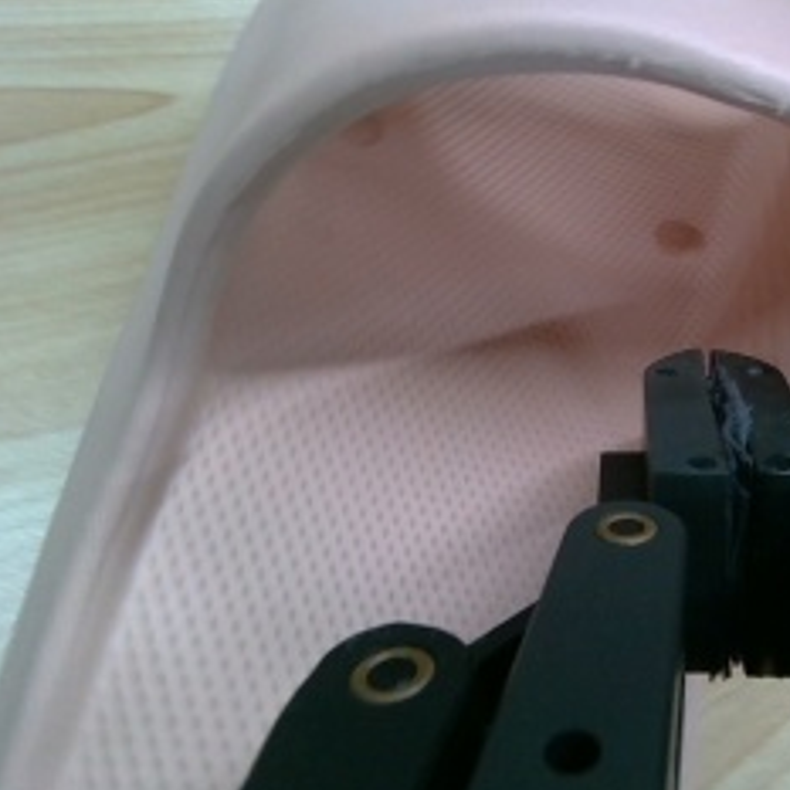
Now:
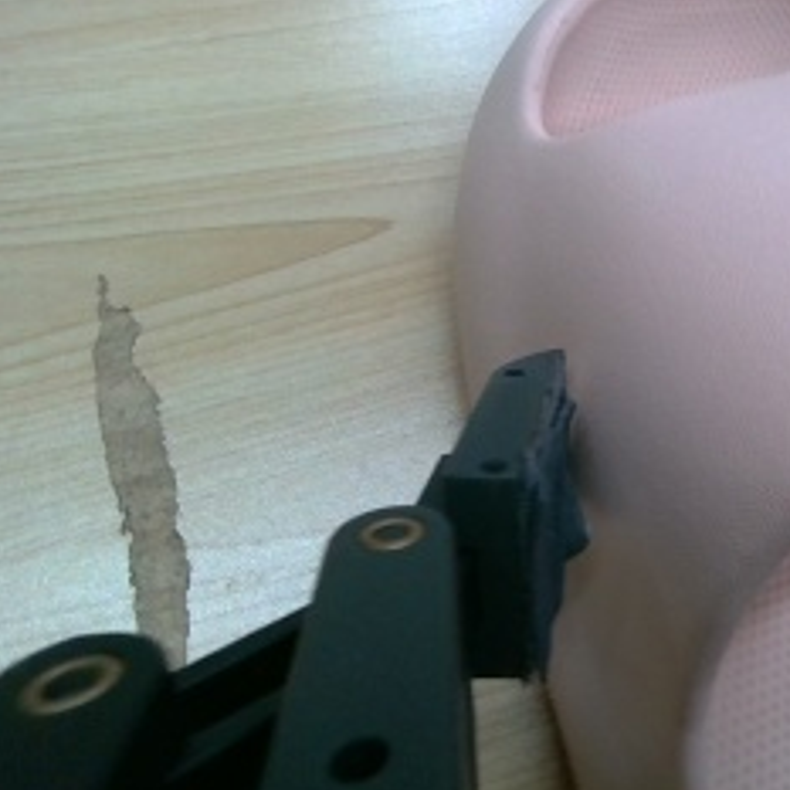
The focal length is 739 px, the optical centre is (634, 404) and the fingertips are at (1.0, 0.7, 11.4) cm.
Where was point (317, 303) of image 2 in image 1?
[81, 178]
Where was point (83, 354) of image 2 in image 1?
out of view
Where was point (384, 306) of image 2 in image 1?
[163, 187]
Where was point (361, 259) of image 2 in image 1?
[137, 133]
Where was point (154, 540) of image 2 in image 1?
out of view
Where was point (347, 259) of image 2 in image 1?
[122, 133]
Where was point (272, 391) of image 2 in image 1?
[24, 274]
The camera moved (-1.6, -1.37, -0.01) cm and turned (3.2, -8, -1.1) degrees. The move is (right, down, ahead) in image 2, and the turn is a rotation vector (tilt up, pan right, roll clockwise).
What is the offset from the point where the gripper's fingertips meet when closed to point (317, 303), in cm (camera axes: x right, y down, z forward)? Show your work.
In image 1: (81, 178)
Lens distortion: small
Corrected for the turn = (81, 178) rotated by (-3.2, 8, 1.1) degrees = (238, 231)
Disparity in x = 238 - 317 = -79 px
Pixels from centre = 238 - 634 = -396 px
Depth = (focal length × move right - pixels from centre × move ahead) / disparity = (739 × (-1.6) - (-396) × (-0.01)) / (-79) = (-1182.4 - 3.96) / (-79) = -1186.36 / (-79) = 15.0 cm
Right of the camera = (x - centre x) × depth / focal length = (317 - 634) × 15.0 / 739 = -6.4 cm
Down from the camera = (y - centre y) × depth / focal length = (303 - 404) × 15.0 / 739 = -2.1 cm
Offset = (right, down, depth) - fingertips = (-6.4, -2.1, 15.0) - (1.0, 0.7, 11.4) = (-7.4, -2.8, 3.6) cm
Is that point where the fingertips would close? no
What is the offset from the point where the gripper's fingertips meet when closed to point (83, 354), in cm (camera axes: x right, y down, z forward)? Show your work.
In image 1: out of view, so can't triangulate
Estimated depth ≈ 12.8 cm
Right of the camera ≈ -9.7 cm
Down from the camera ≈ -0.9 cm
Offset = (right, down, depth) - fingertips = (-9.7, -0.9, 12.8) - (1.0, 0.7, 11.4) = (-10.7, -1.6, 1.4) cm
Is that point where the fingertips would close? no
